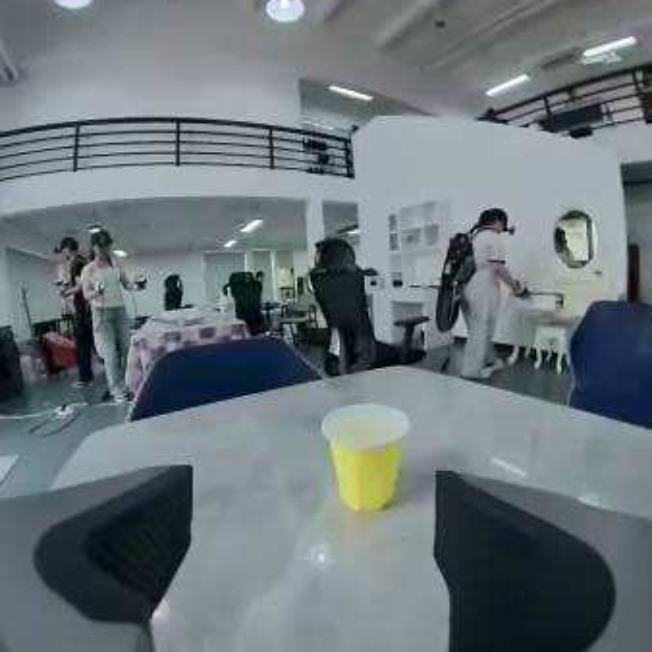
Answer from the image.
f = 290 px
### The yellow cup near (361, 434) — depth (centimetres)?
Somewhere near 24 cm.

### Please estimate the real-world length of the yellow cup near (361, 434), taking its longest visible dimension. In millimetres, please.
Probably 96 mm.

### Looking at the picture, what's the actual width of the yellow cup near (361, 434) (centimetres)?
Best guess: 5 cm.

